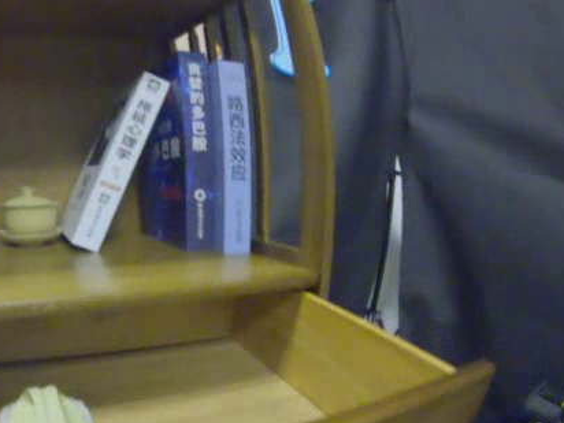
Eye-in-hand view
### Is a cabinet visible? (Y/N)
Y

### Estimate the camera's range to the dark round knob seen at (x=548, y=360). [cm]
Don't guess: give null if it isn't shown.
null

